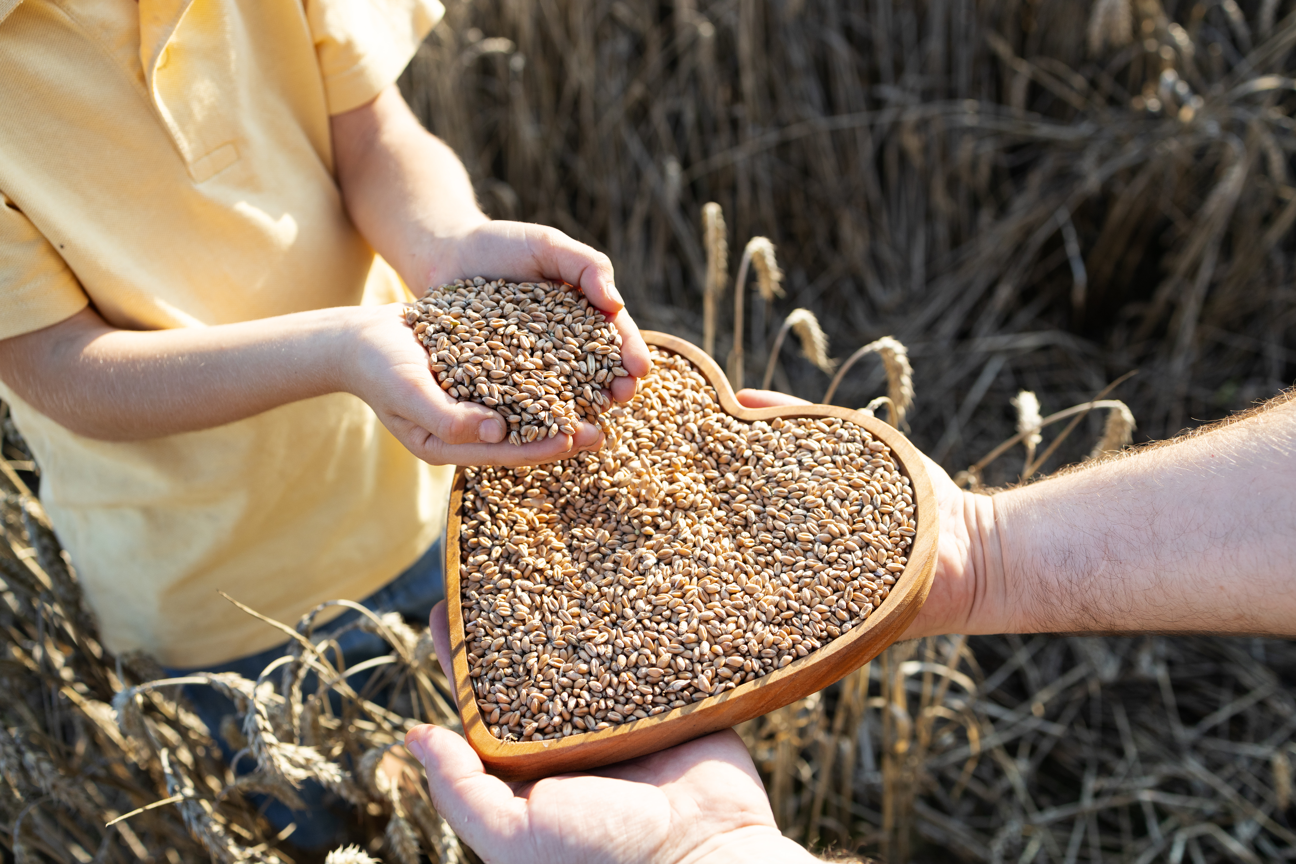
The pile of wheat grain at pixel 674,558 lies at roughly 57 cm from the camera.
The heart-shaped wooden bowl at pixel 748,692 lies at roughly 53 cm from the camera.
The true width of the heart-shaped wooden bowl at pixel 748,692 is 24 cm.
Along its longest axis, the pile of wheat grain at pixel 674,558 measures 22 cm.
